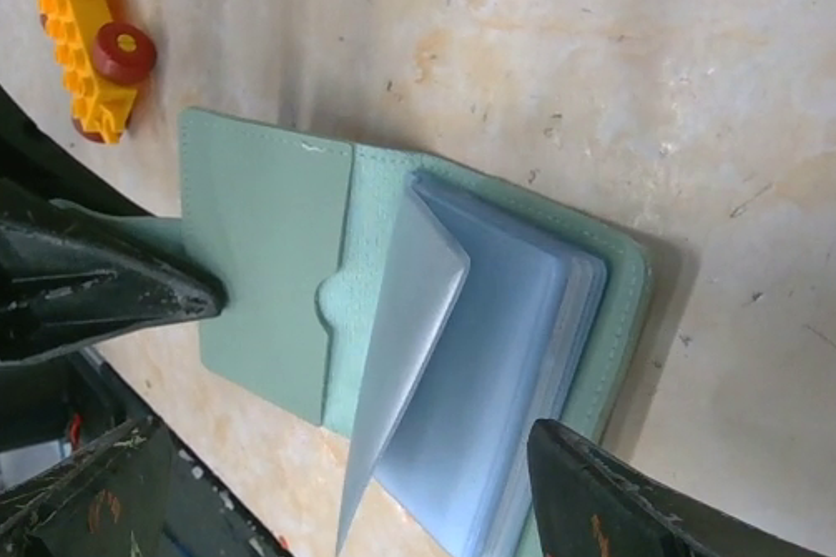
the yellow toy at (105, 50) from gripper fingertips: 25.7 cm
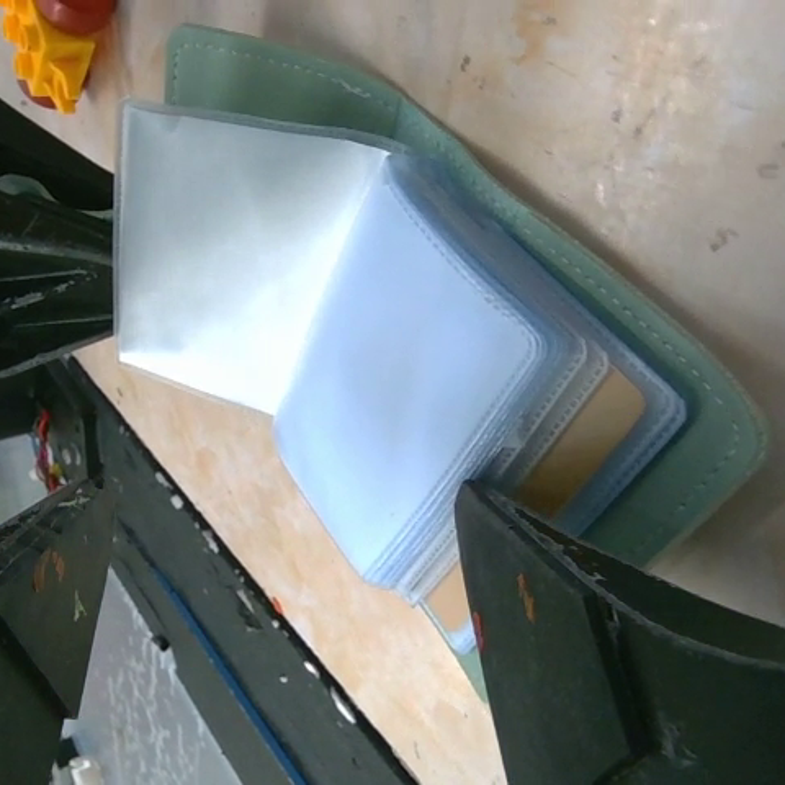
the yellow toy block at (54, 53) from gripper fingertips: 20.1 cm
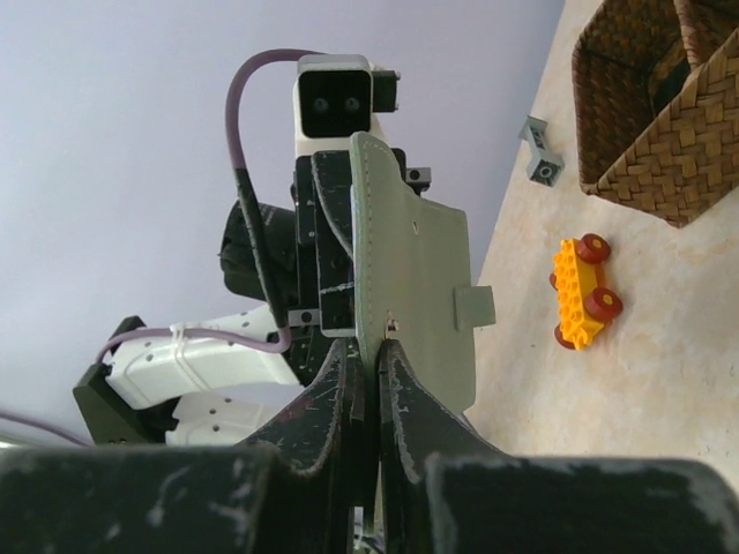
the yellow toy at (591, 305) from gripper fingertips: 30.7 cm
